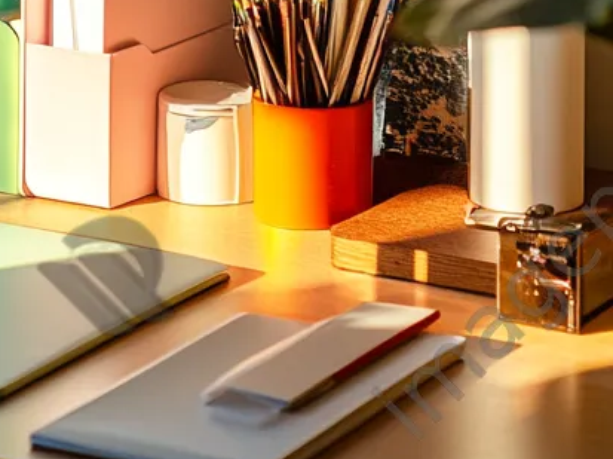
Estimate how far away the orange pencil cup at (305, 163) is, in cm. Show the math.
Edges: (310, 107), (310, 230)
Real size ≈ 6.6 cm
Apparent size = 230 − 107 = 123 px
Focal length ≈ 4330 px
Depth = focal length × real size / apparent size = 4330 × 6.6 / 123 = 232.3 cm
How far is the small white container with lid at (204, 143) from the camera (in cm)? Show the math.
Edges: (204, 80), (204, 206)
Real size ≈ 6.9 cm
Apparent size = 206 − 80 = 126 px
Depth = focal length × real size / apparent size = 4330 × 6.9 / 126 = 237.1 cm
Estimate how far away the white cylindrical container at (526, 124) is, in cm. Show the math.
Edges: (520, 26), (520, 217)
Real size ≈ 10.0 cm
Apparent size = 217 − 26 = 191 px
Depth = focal length × real size / apparent size = 4330 × 10.0 / 191 = 226.7 cm
